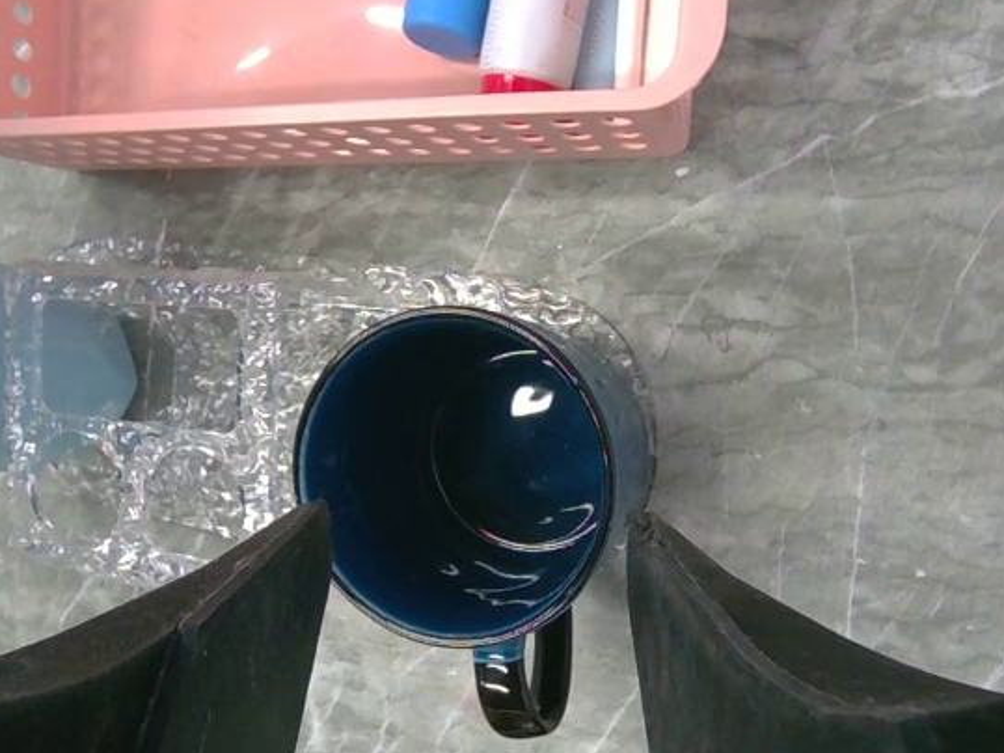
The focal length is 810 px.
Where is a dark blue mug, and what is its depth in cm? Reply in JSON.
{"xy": [475, 461], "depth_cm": 28.8}
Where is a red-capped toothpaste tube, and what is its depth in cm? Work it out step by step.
Pixel: (526, 51)
Edge pixels: (485, 35), (582, 35)
Apparent size = 582 - 485 = 97 px
Physical size ≈ 3.1 cm
Distance from the camera = focal length * physical size / apparent size = 810 * 3.1 / 97 = 25.9 cm
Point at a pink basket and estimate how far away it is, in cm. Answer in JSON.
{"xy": [58, 71], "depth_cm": 34.2}
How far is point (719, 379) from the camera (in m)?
0.273
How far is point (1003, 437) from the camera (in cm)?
24.8
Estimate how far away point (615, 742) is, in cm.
29.1
